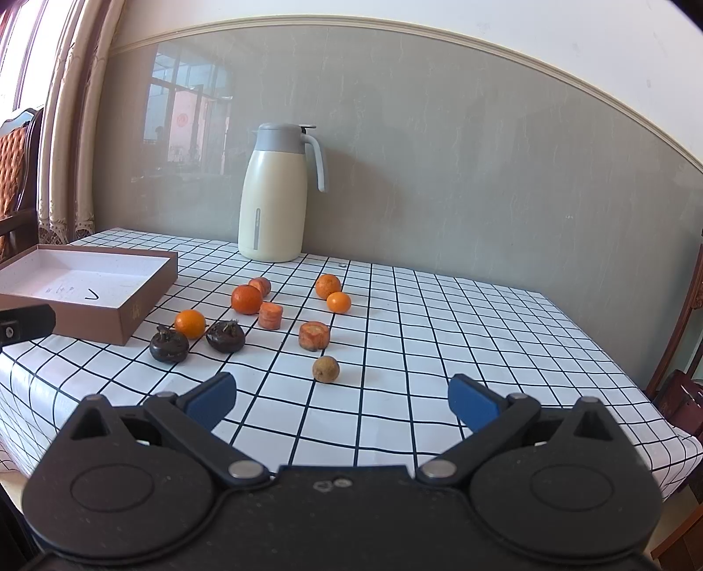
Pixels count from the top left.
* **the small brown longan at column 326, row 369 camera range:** 31.0 centimetres
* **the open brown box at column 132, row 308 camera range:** 32.5 centimetres
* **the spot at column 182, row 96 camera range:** 63.8 centimetres
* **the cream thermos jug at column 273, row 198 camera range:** 58.7 centimetres
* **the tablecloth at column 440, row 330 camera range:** 46.4 centimetres
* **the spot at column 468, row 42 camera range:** 53.7 centimetres
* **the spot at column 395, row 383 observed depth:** 33.4 centimetres
